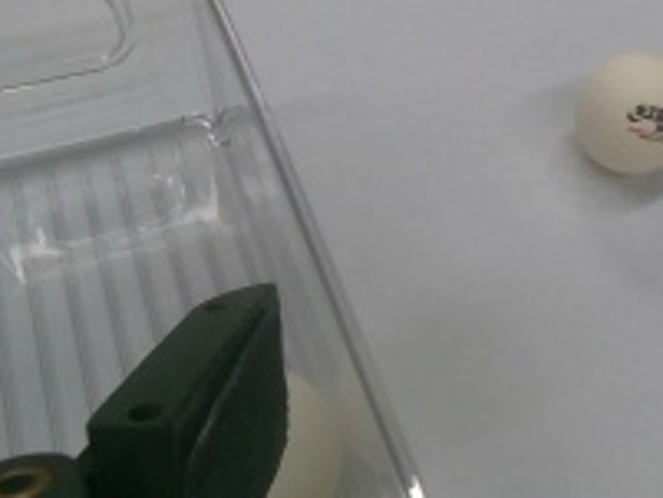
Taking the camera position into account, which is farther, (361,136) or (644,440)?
(361,136)

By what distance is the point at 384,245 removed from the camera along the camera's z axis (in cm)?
22.8

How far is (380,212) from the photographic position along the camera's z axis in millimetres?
235

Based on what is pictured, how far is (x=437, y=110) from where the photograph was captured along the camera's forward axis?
0.260 meters

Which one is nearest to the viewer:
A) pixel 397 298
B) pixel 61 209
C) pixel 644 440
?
pixel 644 440

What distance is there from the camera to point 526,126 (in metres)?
0.255

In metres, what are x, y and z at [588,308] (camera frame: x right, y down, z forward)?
(0.079, 0.018, 0.211)

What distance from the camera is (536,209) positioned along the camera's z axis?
234 millimetres

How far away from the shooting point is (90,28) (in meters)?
0.282

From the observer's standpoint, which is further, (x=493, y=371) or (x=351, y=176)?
(x=351, y=176)

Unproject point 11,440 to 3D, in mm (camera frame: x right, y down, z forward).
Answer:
(-82, 50, 197)

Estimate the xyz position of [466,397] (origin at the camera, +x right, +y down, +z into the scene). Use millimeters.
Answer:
(38, 42, 197)

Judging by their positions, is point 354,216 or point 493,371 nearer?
point 493,371

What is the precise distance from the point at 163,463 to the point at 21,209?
0.190 meters

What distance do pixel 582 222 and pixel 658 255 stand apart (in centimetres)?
2.7

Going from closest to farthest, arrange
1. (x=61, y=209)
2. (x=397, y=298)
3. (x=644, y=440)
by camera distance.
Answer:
(x=644, y=440)
(x=397, y=298)
(x=61, y=209)

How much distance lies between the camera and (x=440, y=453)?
0.188m

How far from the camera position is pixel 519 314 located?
0.211 m

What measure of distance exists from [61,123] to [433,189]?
12.7cm

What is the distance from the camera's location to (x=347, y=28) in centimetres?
28.5

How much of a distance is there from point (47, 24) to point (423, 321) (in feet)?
0.583

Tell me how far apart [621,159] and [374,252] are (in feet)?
0.280

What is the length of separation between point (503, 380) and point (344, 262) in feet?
0.201
